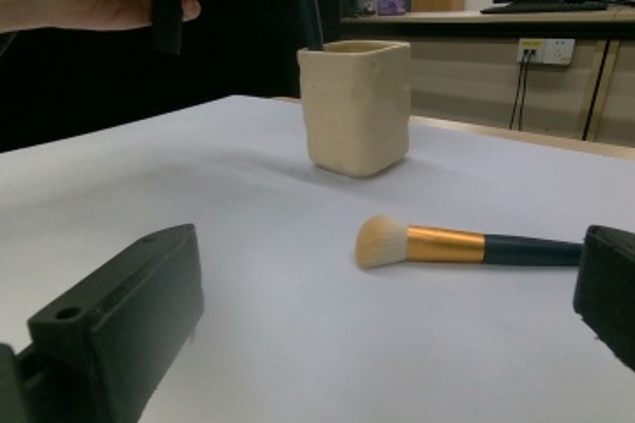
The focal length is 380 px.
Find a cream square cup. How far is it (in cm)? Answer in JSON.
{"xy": [353, 74], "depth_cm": 30.0}
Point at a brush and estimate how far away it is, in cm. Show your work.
Position in the image: (390, 242)
Edges: (357, 241), (554, 241)
Apparent size = 554 - 357 = 197 px
Physical size ≈ 12.0 cm
Depth = focal length × physical size / apparent size = 380 × 12.0 / 197 = 23.1 cm
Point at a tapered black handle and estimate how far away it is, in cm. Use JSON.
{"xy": [510, 251], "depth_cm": 22.8}
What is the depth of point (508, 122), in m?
1.448
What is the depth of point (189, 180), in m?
0.375
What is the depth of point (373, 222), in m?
0.237
